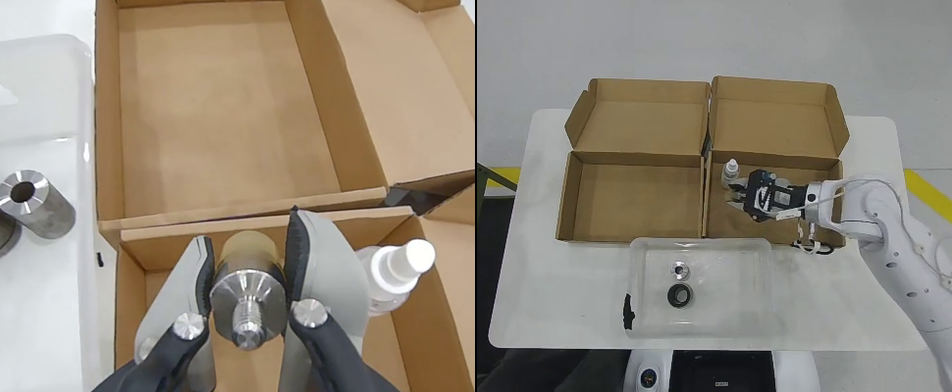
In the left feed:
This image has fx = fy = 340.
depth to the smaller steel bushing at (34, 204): 25.2 cm
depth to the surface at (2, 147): 33.1 cm
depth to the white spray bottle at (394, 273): 15.2 cm
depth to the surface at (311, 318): 8.3 cm
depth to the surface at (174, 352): 7.9 cm
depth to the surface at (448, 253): 22.7 cm
